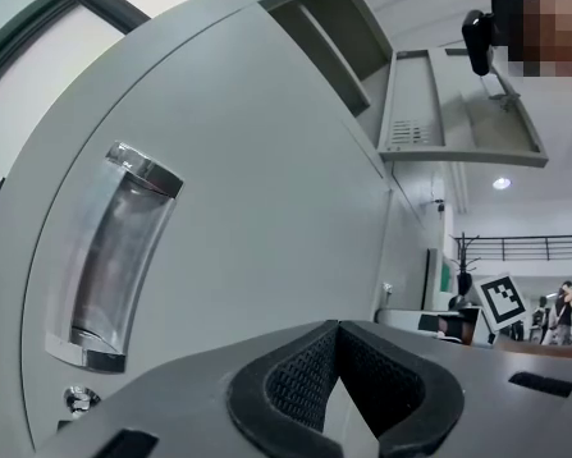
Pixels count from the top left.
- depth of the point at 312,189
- 162 mm
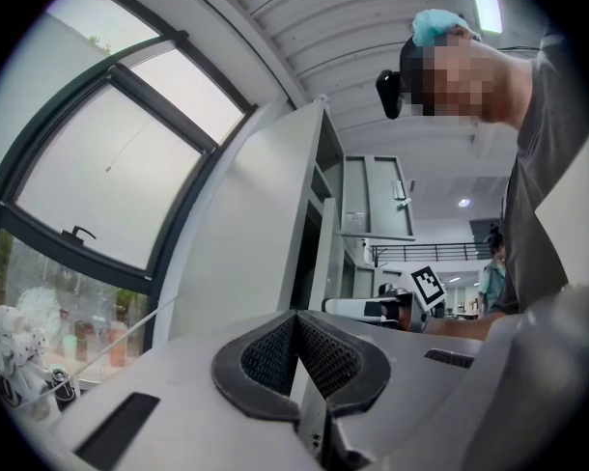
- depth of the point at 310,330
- 87 mm
